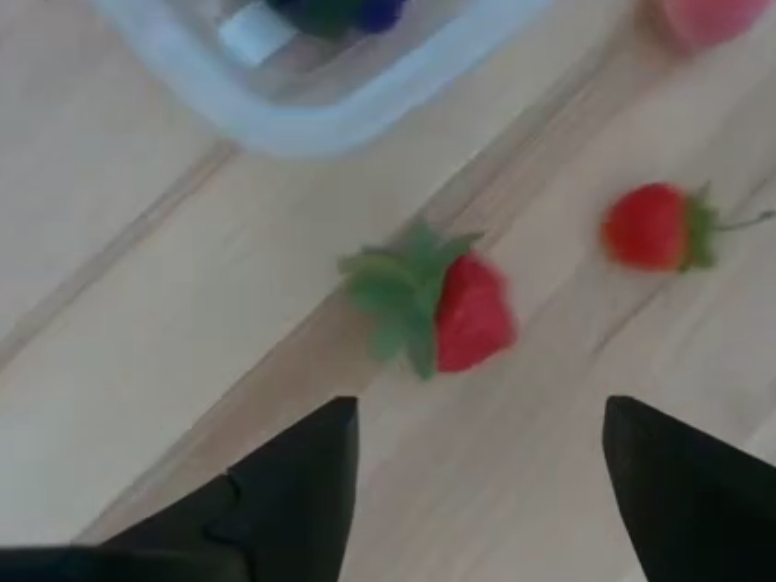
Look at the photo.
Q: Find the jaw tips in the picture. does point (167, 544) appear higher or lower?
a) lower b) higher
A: a
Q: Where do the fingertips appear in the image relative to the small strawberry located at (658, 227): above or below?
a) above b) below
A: b
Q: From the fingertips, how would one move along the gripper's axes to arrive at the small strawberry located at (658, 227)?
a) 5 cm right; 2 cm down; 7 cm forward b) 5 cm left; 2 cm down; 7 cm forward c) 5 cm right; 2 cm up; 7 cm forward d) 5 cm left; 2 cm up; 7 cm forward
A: c
